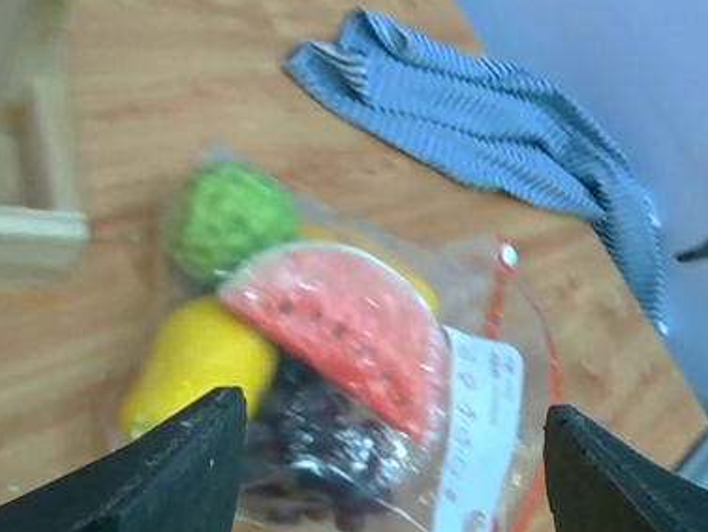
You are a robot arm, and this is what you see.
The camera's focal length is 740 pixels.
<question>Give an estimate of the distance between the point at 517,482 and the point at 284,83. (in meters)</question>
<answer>Estimated: 0.371m.</answer>
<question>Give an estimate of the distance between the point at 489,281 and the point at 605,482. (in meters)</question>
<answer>Estimated: 0.432m.</answer>
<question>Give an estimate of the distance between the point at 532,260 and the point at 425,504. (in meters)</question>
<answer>Estimated: 0.374m.</answer>
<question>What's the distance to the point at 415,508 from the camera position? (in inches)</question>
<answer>Estimated at 15.3in.</answer>
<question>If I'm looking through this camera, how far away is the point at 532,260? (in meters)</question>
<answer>Close to 0.713m.</answer>
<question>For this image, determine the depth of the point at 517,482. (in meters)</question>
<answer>It's 0.440m away.</answer>
